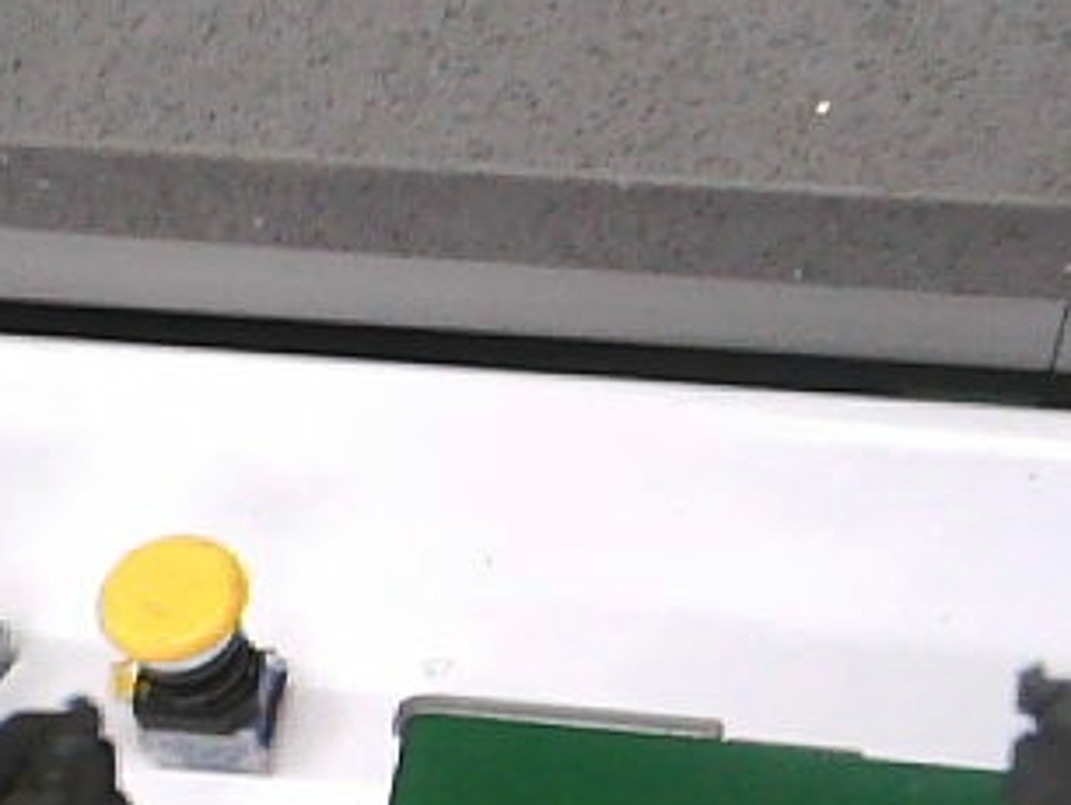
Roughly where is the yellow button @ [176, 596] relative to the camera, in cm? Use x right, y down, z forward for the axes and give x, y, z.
[-9.6, 4.6, 43.6]
